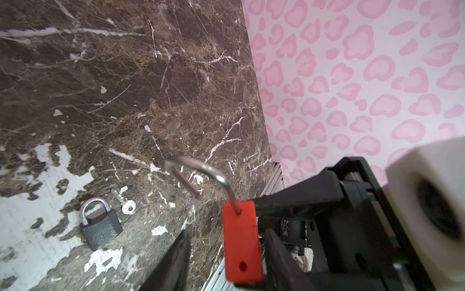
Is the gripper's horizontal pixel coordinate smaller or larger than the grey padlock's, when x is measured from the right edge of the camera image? smaller
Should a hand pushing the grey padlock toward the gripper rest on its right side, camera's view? no
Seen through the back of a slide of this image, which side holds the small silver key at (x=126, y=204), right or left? right
